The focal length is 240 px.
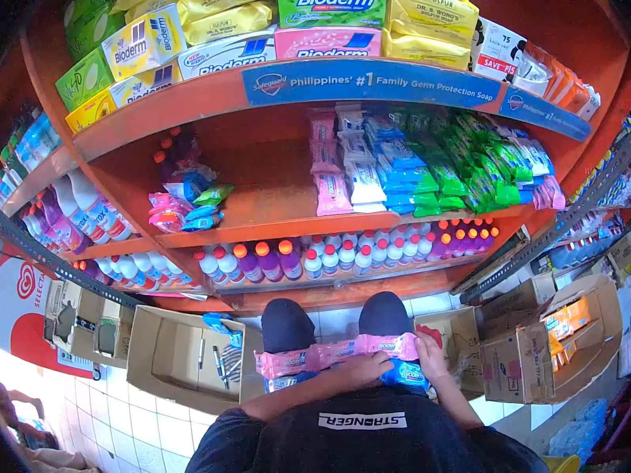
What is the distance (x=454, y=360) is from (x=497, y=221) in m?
0.596

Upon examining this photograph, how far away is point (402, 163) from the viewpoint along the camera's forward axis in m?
0.392

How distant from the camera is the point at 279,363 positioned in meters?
0.453

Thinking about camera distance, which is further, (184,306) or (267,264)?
(184,306)

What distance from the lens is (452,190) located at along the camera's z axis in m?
0.405

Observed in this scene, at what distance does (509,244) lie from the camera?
586mm

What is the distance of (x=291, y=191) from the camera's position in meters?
0.487

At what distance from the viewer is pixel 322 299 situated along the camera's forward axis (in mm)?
925

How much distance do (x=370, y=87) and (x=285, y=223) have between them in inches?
10.92

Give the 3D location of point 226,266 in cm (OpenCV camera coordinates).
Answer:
(-23.3, 7.7, 59.6)

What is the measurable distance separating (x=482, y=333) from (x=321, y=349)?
25.07 inches

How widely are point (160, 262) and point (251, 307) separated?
0.439 m

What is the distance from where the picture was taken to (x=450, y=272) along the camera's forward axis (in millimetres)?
880

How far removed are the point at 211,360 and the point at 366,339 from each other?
717 mm

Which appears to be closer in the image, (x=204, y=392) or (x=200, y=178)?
(x=200, y=178)

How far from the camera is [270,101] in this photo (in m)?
0.219

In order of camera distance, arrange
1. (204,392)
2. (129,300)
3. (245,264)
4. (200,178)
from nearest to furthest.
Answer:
(200,178) < (245,264) < (129,300) < (204,392)

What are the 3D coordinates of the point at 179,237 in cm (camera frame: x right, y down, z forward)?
(-27.1, 0.2, 42.6)

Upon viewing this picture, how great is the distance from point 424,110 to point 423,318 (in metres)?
0.802

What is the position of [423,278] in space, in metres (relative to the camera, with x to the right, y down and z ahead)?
(0.448, 0.176, 0.924)

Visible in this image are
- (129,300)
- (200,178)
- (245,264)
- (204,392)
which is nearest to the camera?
(200,178)

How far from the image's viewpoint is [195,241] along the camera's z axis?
439 mm
